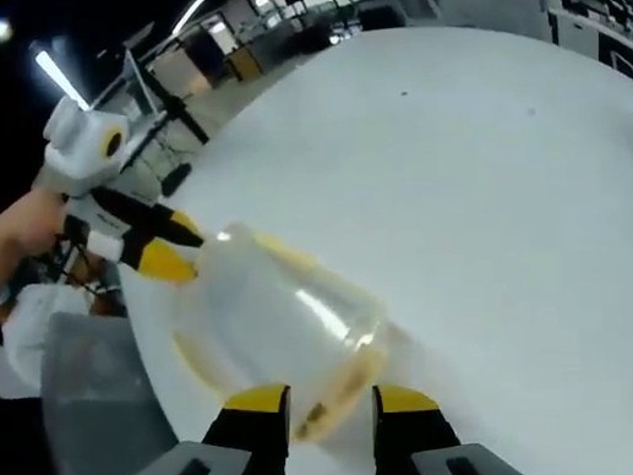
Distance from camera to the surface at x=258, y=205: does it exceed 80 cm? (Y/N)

N

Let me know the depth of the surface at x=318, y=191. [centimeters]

31.3 cm

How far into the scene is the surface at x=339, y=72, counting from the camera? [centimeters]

55.0 cm

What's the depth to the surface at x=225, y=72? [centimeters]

448.0 cm

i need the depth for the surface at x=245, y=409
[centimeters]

7.5 cm

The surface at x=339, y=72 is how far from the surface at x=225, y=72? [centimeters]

541.5 cm

